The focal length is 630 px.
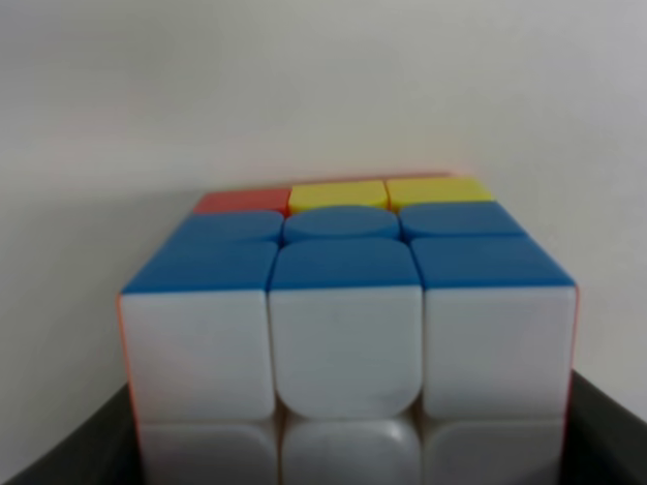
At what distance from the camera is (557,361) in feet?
0.266

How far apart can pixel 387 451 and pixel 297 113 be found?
0.067 meters

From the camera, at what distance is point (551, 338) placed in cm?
8.0

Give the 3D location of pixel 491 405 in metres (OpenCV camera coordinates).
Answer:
(0.022, 0.022, 0.083)

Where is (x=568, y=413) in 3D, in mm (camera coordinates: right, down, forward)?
(33, 23, 86)

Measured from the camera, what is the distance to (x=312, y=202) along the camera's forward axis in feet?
0.373

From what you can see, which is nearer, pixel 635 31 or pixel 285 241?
pixel 285 241

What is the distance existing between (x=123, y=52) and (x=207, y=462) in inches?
3.03

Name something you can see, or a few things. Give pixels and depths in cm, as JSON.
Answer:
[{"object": "cube", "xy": [346, 325], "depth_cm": 8.0}]

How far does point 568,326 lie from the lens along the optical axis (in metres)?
0.079

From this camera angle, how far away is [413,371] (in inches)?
3.22

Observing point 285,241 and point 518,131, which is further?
point 518,131

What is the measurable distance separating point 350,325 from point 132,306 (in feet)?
0.091

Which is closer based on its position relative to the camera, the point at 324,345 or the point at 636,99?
the point at 324,345

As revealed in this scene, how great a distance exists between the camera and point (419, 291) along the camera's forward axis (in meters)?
0.078

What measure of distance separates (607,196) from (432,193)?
41 millimetres

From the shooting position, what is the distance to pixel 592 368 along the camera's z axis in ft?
0.463

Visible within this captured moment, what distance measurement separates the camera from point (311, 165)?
0.127 m
